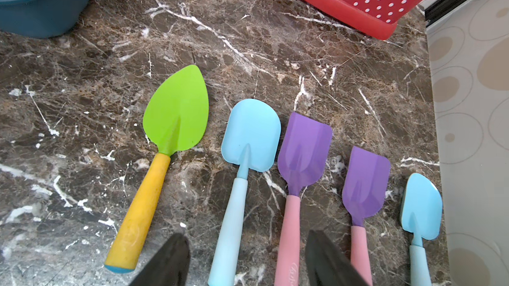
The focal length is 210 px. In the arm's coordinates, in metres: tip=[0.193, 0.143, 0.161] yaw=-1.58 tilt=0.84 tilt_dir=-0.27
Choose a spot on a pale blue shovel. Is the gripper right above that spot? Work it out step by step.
Pale blue shovel: pixel (421, 213)
Going straight down, the gripper lands at: (211, 217)
Offset right in the image ≈ 0.309 m
Offset up in the image ≈ 0.004 m
Image right, in the arm's axes = (cos(yaw), sin(yaw)) = (cos(-1.58), sin(-1.58)) = (-0.009, -1.000)
Image up, in the arm's axes = (-sin(yaw), cos(yaw)) = (1.000, -0.009)
Move = offset right · image right + offset up · image up = 0.309 · (-0.009, -1.000) + 0.004 · (1.000, -0.009) = (0.001, -0.309) m
Target = tip + move = (0.193, 0.143) + (0.001, -0.309) = (0.194, -0.166) m
Length of the move = √(0.001² + (-0.309)²) = 0.309 m
Lined up (within 0.02 m)? 0.309 ≥ 0.02, so no
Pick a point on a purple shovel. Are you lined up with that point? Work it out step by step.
Purple shovel: pixel (309, 135)
Going straight down, the gripper lands at: (211, 217)
Offset right in the image ≈ 0.123 m
Offset up in the image ≈ 0.097 m
Image right, in the arm's axes = (cos(yaw), sin(yaw)) = (cos(-1.58), sin(-1.58)) = (-0.009, -1.000)
Image up, in the arm's axes = (-sin(yaw), cos(yaw)) = (1.000, -0.009)
Move = offset right · image right + offset up · image up = 0.123 · (-0.009, -1.000) + 0.097 · (1.000, -0.009) = (0.096, -0.124) m
Target = tip + move = (0.193, 0.143) + (0.096, -0.124) = (0.289, 0.019) m
Length of the move = √(0.096² + (-0.124)²) = 0.157 m
Lined up (within 0.02 m)? 0.157 ≥ 0.02, so no
